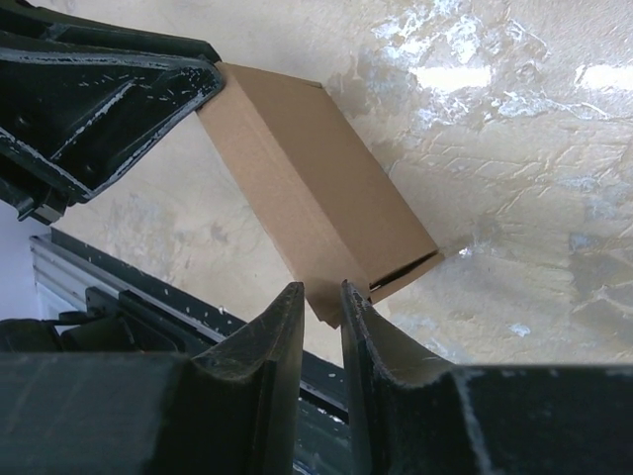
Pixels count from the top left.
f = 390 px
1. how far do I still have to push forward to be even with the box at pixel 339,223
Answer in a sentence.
The forward offset of the box at pixel 339,223 from the gripper's fingertips along the gripper's axis is 4 cm.
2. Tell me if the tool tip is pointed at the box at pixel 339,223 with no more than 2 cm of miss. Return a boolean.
true
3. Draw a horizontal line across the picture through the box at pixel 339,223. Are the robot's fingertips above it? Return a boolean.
False.
